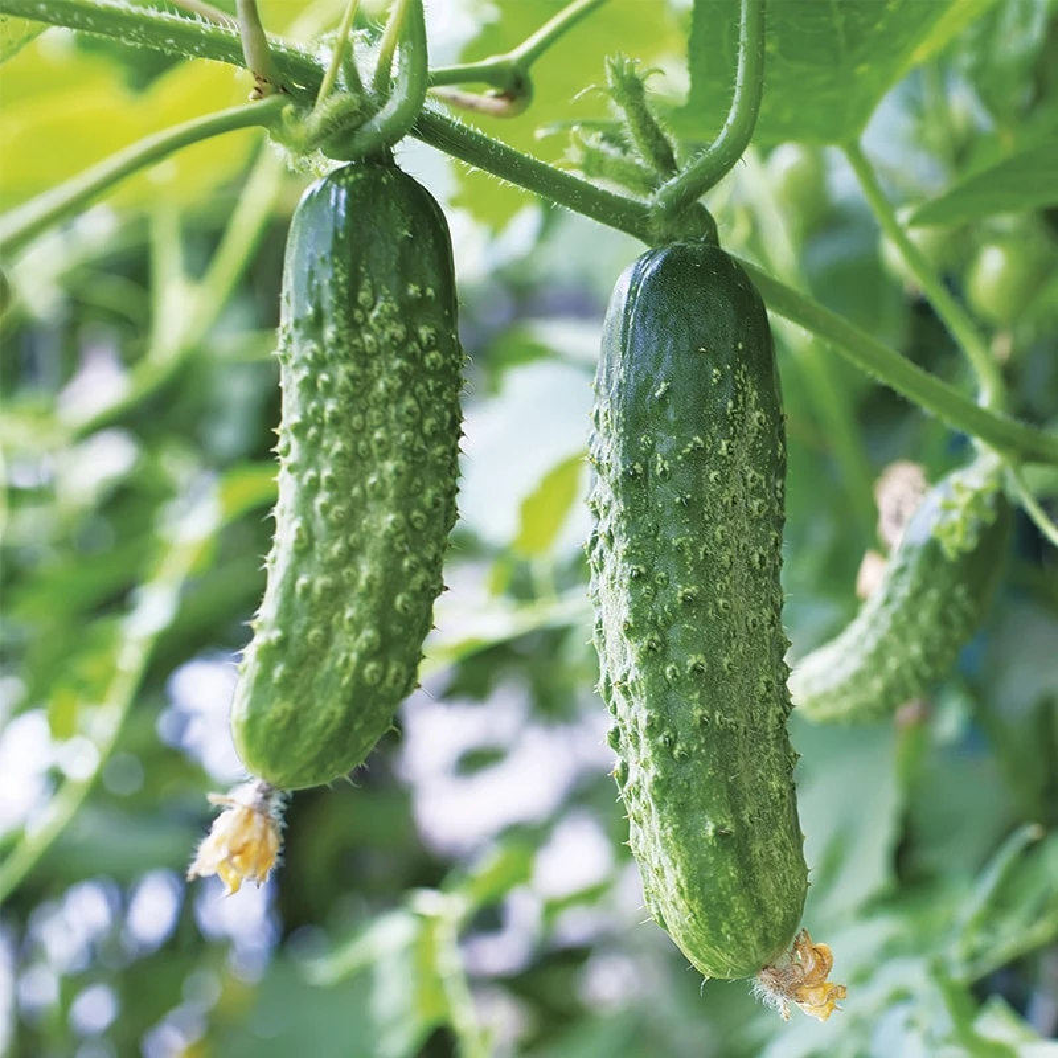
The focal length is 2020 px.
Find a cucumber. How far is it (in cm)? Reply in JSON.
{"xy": [700, 607], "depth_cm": 30.6}
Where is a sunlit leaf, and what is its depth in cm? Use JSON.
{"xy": [549, 507], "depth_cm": 54.8}
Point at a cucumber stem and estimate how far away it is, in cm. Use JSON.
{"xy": [931, 283], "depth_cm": 40.3}
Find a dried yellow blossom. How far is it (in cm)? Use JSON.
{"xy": [241, 837], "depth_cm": 29.6}
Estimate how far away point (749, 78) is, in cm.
32.0
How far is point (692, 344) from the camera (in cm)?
31.3
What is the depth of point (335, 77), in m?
0.307
